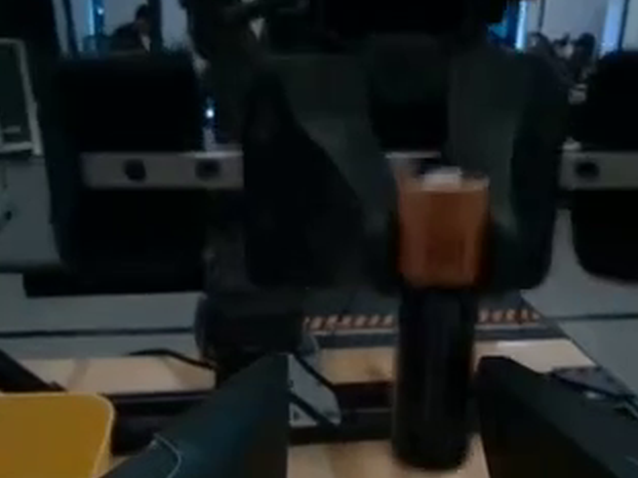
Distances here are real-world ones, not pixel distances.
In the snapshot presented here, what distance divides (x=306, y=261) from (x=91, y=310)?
2.844 m

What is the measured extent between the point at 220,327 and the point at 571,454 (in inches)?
19.23

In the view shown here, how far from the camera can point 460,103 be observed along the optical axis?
0.156m

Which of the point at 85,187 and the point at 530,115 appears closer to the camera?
the point at 530,115

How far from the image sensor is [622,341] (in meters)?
2.775

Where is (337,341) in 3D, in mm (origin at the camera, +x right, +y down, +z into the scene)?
(21, 120, 774)

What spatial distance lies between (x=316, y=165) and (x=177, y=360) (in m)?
0.624

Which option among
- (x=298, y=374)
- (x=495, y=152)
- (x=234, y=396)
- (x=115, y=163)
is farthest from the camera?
(x=298, y=374)

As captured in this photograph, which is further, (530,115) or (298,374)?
(298,374)

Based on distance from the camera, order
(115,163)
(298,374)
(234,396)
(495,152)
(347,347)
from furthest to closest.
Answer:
1. (347,347)
2. (298,374)
3. (115,163)
4. (495,152)
5. (234,396)

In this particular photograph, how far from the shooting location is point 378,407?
2.057 ft

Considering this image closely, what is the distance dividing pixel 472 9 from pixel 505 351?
62.4cm

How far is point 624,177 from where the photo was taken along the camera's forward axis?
0.178 meters

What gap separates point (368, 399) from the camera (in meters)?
0.639

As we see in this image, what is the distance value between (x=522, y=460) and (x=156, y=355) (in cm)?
68.7

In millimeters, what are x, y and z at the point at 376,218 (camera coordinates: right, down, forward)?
(9, -3, 108)

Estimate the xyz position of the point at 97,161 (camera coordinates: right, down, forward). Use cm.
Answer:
(-5.9, -2.1, 17.9)

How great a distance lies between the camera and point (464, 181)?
0.330ft

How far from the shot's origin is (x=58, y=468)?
1.690ft

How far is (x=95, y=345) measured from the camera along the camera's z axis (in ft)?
8.320

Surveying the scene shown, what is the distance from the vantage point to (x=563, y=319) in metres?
2.992

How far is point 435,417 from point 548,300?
329.9cm

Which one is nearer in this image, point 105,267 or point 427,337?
point 427,337
